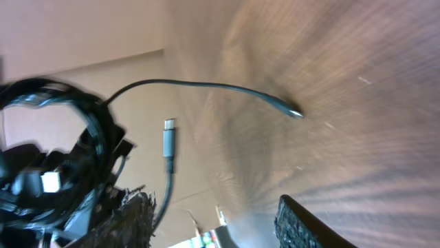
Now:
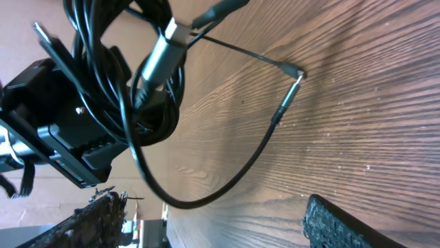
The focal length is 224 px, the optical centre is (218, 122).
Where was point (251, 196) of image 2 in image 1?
[268, 182]
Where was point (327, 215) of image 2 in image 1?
on the gripper
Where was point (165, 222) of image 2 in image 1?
[225, 227]
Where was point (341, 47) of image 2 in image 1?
[270, 24]
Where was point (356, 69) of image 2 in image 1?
[287, 39]
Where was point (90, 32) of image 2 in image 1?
moved
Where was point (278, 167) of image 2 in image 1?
[274, 149]
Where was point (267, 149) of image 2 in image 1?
[261, 136]
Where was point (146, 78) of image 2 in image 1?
moved
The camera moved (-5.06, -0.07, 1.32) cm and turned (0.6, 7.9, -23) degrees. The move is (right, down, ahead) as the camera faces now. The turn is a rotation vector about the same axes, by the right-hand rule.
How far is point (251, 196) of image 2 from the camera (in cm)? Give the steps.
Match in image 1: (268, 182)
Lens distortion: small
Corrected for the turn = (268, 182) rotated by (-0.6, -7.9, 23) degrees = (210, 192)
Disparity in x = 210 - 251 = -41 px
Pixels from centre = 210 - 218 = -8 px
Depth = (focal length · move right - pixels from centre · move ahead) / disparity = (224 · (-5.06) - (-8) · 1.32) / (-41) = (-1133.44 - (-10.56)) / (-41) = -1122.88 / (-41) = 27.4 cm
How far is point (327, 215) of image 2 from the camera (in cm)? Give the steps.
Match in image 1: it moves with the camera, so can't triangulate
Depth by eye ≈ 7.5 cm
